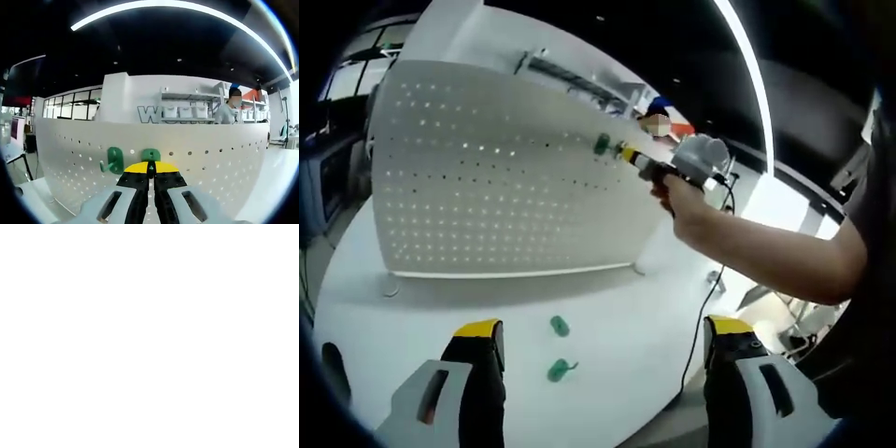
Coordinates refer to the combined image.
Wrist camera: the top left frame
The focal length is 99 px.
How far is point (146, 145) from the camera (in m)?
0.124
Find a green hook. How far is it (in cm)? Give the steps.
Position in the image: (150, 155)
Opposite edges: (140, 155), (160, 154)
Size in the image = √((160 - 140)² + (155 - 154)²) = 20 px
Physical size ≈ 2.5 cm
Distance from the camera = focal length × physical size / size in the image = 99 × 2.5 / 20 = 12.4 cm
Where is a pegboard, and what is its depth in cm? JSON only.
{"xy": [201, 154], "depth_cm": 11.6}
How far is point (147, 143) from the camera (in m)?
0.125
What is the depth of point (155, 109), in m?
2.662
